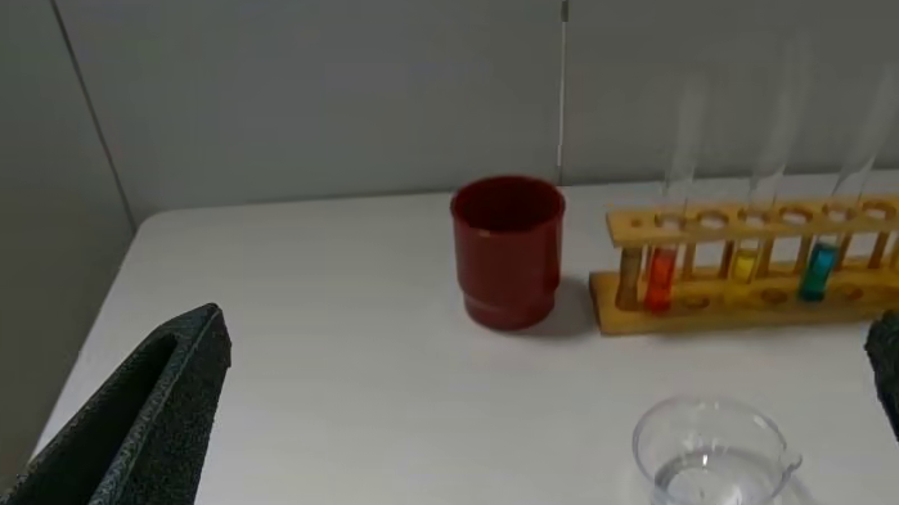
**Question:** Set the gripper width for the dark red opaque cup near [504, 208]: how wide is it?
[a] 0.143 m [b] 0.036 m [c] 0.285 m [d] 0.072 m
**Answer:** d

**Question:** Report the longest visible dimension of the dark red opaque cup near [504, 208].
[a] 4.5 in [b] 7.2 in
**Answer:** a

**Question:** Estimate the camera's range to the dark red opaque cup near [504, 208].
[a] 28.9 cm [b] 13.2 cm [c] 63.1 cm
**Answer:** c

